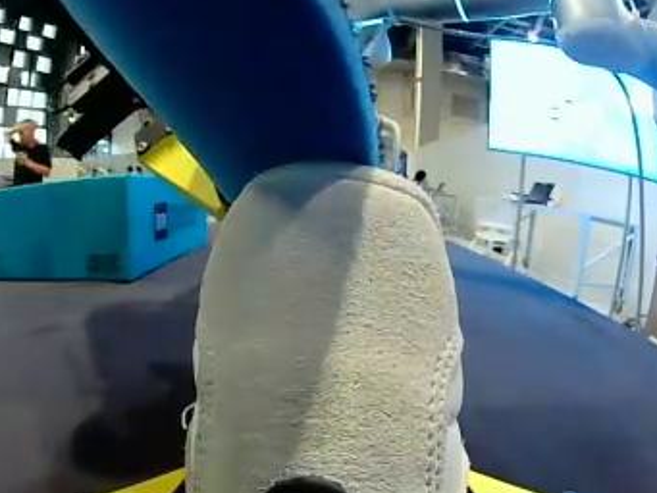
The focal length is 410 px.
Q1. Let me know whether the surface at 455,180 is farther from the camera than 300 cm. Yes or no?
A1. Yes.

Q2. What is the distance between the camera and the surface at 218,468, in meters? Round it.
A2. Roughly 0.06 m.

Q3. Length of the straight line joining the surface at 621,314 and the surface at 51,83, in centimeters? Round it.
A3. Roughly 829 cm.

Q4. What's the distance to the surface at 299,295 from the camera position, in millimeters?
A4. Roughly 69 mm.

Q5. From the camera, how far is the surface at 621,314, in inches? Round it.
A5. Roughly 111 in.

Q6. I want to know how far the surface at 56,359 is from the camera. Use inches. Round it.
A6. Roughly 10 in.

